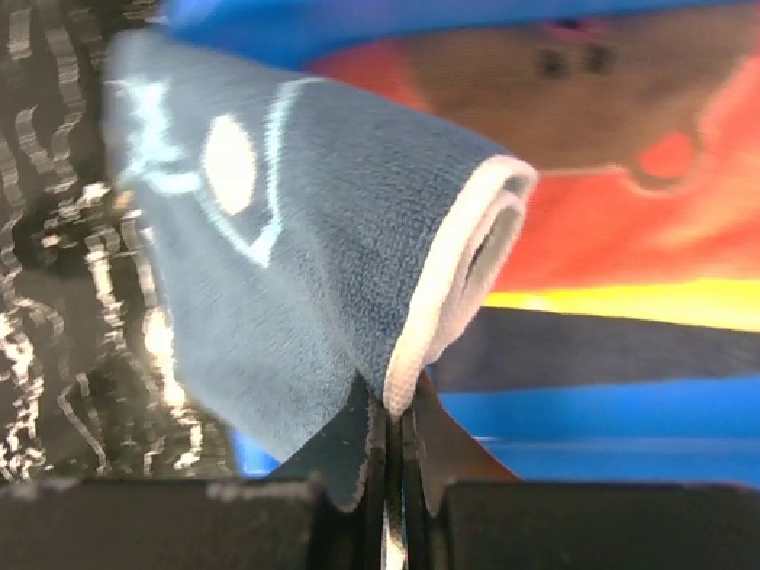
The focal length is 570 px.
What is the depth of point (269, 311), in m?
0.17
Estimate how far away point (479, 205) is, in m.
0.12
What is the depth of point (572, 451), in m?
0.36
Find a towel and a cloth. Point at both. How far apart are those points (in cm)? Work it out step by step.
Towel: at (332, 226), depth ≈ 13.3 cm
Cloth: at (691, 135), depth ≈ 24.7 cm
Difference across the image ≈ 15.3 cm
Depth difference = 24.7 - 13.3 = 11.4 cm
Total distance = sqrt(difference across the image^2 + depth difference^2) = sqrt(15.3^2 + 11.4^2) = 19.1 cm
